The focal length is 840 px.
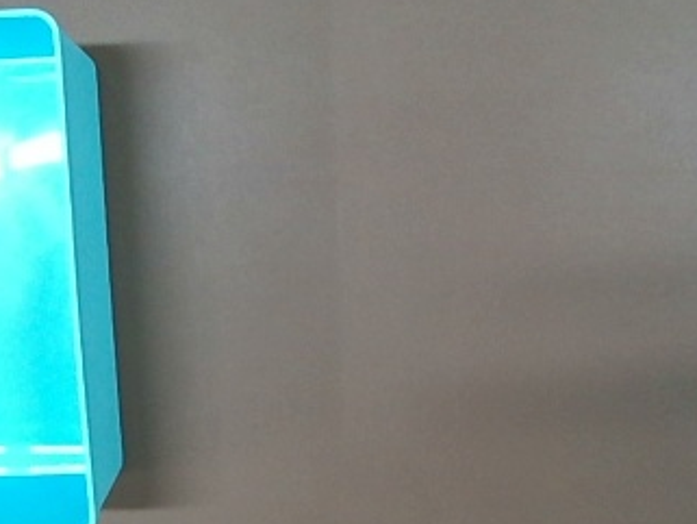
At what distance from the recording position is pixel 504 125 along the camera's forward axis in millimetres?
591

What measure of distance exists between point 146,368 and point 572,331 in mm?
308

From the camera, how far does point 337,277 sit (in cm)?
60.0

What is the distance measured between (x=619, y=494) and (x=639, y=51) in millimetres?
316

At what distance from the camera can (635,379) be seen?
604mm

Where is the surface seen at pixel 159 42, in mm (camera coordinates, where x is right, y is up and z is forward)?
(-130, 150, 587)

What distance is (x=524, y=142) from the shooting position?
1.941 feet

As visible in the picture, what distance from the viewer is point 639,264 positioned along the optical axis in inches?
23.53

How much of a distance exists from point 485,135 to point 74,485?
38.1cm

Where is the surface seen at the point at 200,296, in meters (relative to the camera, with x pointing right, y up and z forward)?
(-0.106, -0.025, 0.602)

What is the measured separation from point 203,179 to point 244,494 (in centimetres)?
23.2

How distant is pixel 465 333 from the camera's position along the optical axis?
602 mm

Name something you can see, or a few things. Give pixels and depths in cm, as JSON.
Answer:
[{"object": "bin", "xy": [92, 305], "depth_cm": 54.8}]

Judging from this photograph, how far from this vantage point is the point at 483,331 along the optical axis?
0.602 meters

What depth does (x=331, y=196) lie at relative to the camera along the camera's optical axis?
1.954ft
